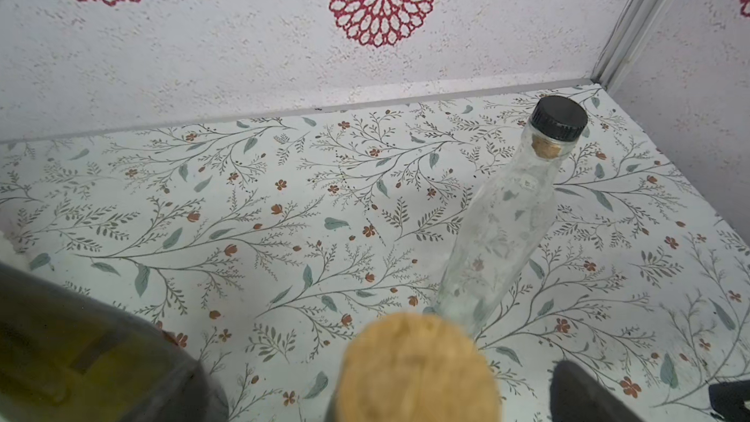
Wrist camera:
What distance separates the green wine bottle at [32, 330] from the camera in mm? 157 millimeters
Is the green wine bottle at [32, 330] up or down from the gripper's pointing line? down
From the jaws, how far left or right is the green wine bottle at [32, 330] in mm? left by 153 millimeters
